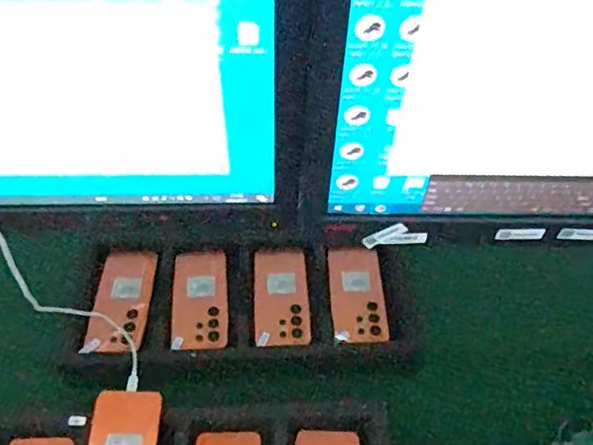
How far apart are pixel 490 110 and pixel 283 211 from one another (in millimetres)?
583

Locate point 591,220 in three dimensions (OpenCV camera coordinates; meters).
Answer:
(0.189, -0.001, 0.371)

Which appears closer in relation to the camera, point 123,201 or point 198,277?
point 123,201

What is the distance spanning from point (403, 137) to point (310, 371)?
52.6 centimetres

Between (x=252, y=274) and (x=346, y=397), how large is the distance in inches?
9.28

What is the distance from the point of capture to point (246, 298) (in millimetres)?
857

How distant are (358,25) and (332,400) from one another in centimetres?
58.8

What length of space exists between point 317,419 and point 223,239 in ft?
1.034

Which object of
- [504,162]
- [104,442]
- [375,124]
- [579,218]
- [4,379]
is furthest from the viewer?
[4,379]

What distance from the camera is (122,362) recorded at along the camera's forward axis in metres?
0.810

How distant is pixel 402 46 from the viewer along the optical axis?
264mm

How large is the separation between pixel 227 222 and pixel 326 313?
0.208 metres

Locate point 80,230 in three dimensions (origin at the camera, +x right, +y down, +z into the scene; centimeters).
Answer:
(-30.8, 1.1, 82.5)

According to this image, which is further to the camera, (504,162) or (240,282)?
(240,282)

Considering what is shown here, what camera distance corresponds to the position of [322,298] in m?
0.864

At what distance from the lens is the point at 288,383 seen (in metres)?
0.762

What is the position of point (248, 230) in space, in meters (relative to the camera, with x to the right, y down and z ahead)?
(-0.074, 0.012, 0.898)

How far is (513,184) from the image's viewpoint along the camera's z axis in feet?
1.141

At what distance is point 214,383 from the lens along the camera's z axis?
2.470 feet

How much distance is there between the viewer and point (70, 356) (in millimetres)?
783

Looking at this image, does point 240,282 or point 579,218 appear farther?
point 240,282

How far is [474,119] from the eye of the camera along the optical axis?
1.050 ft

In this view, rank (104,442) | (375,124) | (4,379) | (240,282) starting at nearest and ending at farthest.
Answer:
(375,124) < (104,442) < (4,379) < (240,282)
